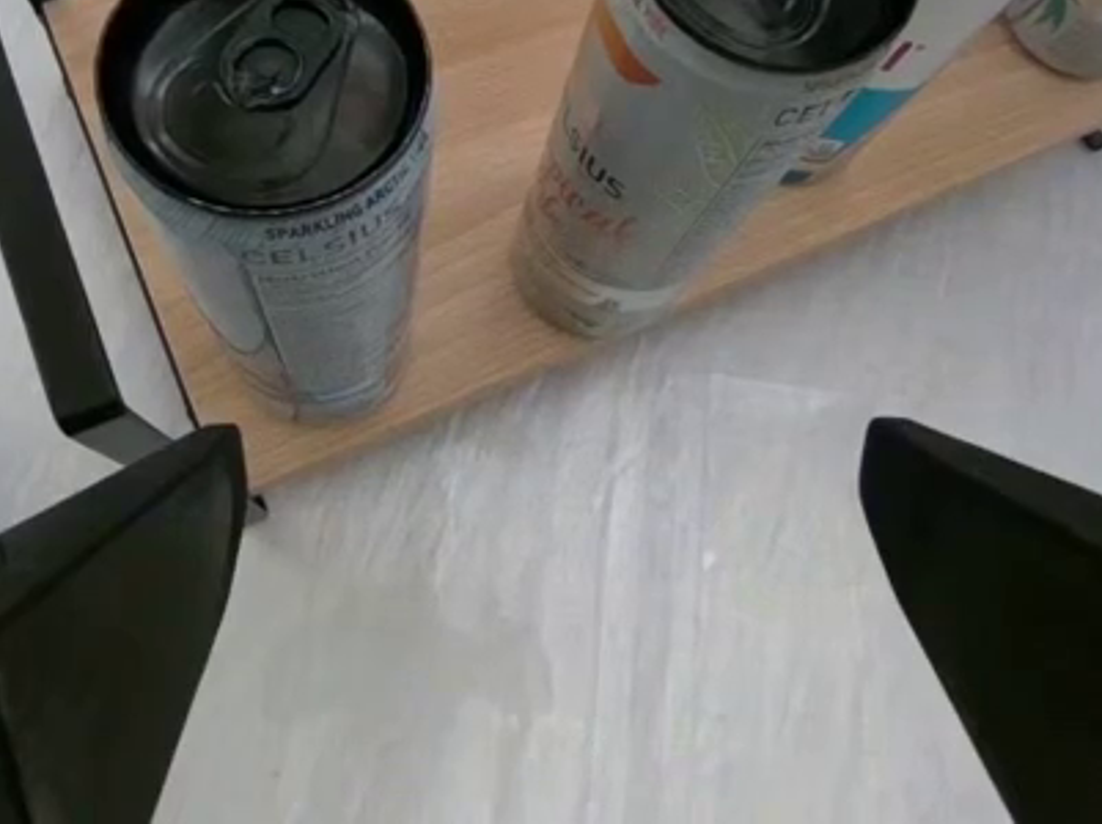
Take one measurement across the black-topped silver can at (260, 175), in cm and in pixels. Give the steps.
True span ≈ 4.9 cm
Edge pixels: (125, 175), (427, 175)
Apparent span = 427 - 125 = 302 px
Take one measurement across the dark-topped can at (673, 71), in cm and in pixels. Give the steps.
True span ≈ 5.1 cm
Edge pixels: (593, 14), (796, 160)
Apparent span = sqrt((796 - 593)^2 + (160 - 14)^2) = 250 px
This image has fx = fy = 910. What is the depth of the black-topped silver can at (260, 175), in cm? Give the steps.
Depth = focal length * true span / apparent span = 910 * 4.9 / 302 = 14.8 cm
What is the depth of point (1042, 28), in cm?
34.9
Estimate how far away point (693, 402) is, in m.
0.341
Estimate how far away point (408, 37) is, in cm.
15.2
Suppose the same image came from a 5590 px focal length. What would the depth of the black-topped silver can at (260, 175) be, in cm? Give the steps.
Depth = focal length * true span / apparent span = 5590 * 4.9 / 302 = 90.7 cm
